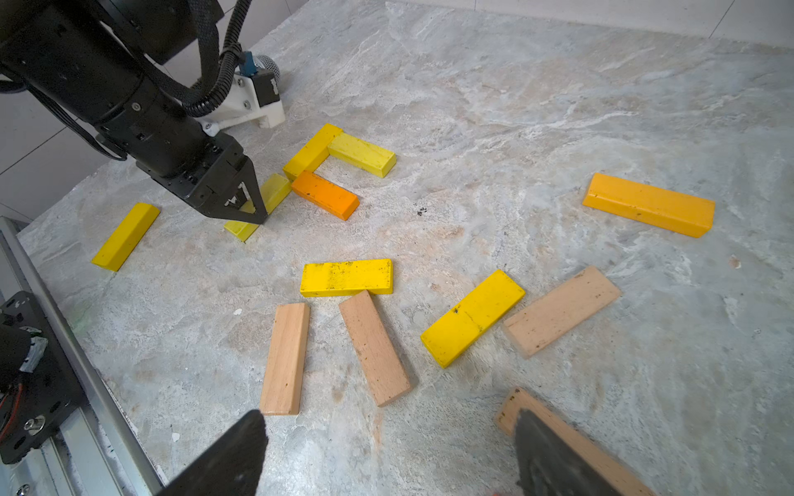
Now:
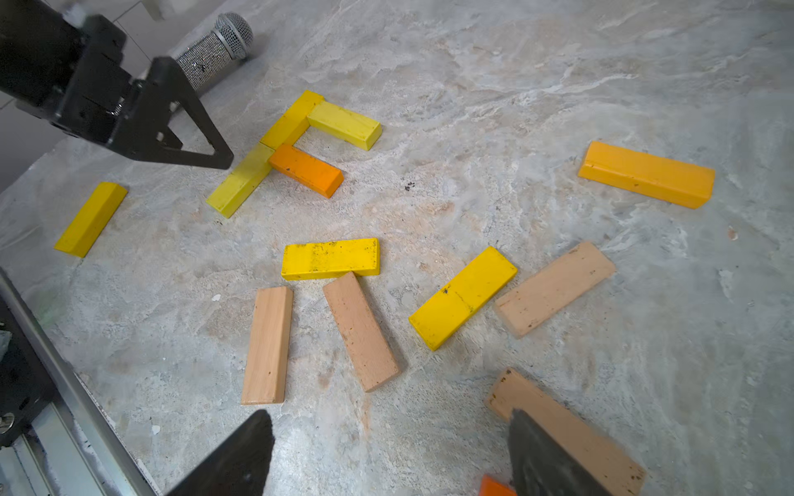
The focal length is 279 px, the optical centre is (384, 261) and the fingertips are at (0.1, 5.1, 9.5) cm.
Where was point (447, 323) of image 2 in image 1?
[457, 342]
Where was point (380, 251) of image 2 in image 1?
[393, 271]
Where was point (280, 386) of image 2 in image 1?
[296, 398]
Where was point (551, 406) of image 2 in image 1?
[560, 425]
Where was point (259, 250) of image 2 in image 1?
[279, 268]
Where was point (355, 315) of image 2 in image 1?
[368, 332]
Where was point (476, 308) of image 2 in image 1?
[485, 328]
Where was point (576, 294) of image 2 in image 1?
[583, 317]
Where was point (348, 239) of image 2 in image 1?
[363, 260]
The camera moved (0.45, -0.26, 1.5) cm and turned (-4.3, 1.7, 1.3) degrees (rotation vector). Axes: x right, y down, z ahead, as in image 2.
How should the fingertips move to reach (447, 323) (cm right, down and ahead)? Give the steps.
Match in image 1: (457, 342)
Lens distortion: small
Without the rotation = (457, 342) rotated by (4.3, -1.7, -1.3) degrees = (449, 318)
Disparity in y = 318 - 323 = -5 px, too small to triangulate
Estimated depth ≈ 21.3 cm
Right of the camera ≈ 4.8 cm
Down from the camera ≈ 4.4 cm
From the fingertips = (right, down, depth) - fingertips = (4.8, 4.4, 21.3) - (0.1, 5.1, 9.5) = (4.7, -0.7, 11.8) cm
Would closing now pinch that exact spot? no
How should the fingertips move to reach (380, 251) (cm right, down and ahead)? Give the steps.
Match in image 1: (393, 271)
Lens distortion: small
Without the rotation = (393, 271) rotated by (4.3, -1.7, -1.3) degrees = (385, 250)
Disparity in x = 385 - 380 = 5 px, too small to triangulate
Estimated depth ≈ 26.7 cm
Right of the camera = (x - centre x) * depth / focal length = (380 - 384) * 26.7 / 279 = -0.4 cm
Down from the camera = (y - centre y) * depth / focal length = (251 - 261) * 26.7 / 279 = -1.0 cm
From the fingertips = (right, down, depth) - fingertips = (-0.4, -1.0, 26.7) - (0.1, 5.1, 9.5) = (-0.5, -6.1, 17.2) cm
Would closing now pinch that exact spot? no
